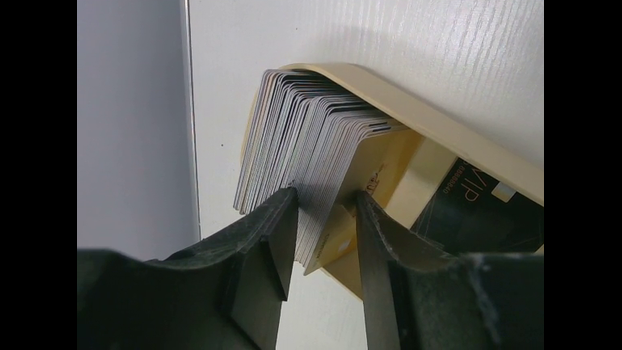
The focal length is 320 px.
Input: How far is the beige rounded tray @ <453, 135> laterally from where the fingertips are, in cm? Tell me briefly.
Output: Probably 5.6 cm right.
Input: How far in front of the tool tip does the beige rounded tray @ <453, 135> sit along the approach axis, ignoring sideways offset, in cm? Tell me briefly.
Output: I'd say 1.4 cm.
